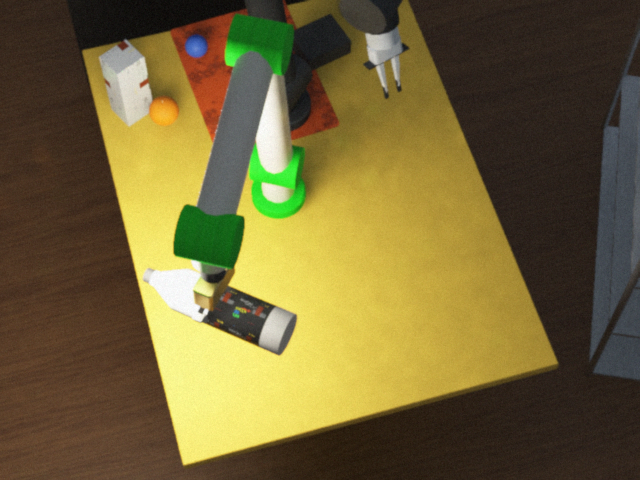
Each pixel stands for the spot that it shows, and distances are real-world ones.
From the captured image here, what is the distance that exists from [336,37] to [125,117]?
56.1cm

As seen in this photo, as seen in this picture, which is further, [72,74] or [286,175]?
[72,74]

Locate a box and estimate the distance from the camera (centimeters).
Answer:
(126, 82), 290.9 centimeters

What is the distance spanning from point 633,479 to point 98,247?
1602 millimetres

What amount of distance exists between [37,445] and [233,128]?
1405 millimetres

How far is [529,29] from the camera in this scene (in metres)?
3.981

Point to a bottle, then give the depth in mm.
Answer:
(229, 310), 2396 mm

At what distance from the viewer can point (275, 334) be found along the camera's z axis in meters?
2.375

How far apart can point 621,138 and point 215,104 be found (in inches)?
45.52

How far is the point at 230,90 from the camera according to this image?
228.0cm

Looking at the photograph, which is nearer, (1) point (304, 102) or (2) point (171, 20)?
(1) point (304, 102)

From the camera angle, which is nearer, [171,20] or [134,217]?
[134,217]

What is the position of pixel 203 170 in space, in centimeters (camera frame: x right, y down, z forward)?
(-27.8, -16.6, 298.5)

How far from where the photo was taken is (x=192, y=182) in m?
2.969

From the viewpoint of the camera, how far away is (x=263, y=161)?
275.2 cm

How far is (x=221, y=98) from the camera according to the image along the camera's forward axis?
10.126 feet

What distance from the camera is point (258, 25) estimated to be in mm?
2290

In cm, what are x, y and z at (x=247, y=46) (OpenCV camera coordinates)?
(-13.2, -35.3, 228.5)

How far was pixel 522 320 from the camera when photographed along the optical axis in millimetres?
2797
